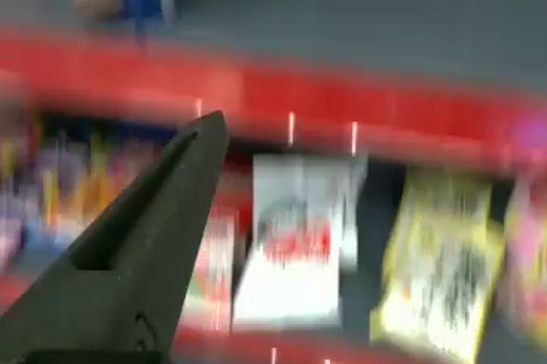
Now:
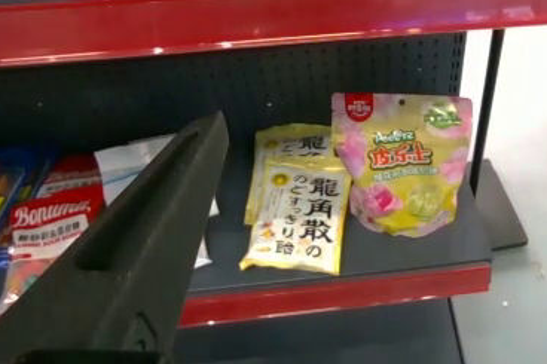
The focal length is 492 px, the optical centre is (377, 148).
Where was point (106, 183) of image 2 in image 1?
[257, 198]
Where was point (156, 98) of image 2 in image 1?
hidden
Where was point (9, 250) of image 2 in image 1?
hidden
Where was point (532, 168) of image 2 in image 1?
out of view
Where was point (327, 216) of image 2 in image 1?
[471, 294]
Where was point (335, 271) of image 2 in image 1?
[469, 361]
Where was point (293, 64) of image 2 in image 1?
hidden
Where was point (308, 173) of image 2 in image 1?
[456, 237]
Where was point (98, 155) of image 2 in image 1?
[256, 167]
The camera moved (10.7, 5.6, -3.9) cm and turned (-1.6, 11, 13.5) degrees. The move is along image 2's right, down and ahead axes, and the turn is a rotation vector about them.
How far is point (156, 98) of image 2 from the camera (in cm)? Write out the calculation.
In image 1: hidden, so can't triangulate
Depth by eye ≈ 77.4 cm
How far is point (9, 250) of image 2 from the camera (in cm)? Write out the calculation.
In image 1: hidden, so can't triangulate
Depth by eye ≈ 67.9 cm
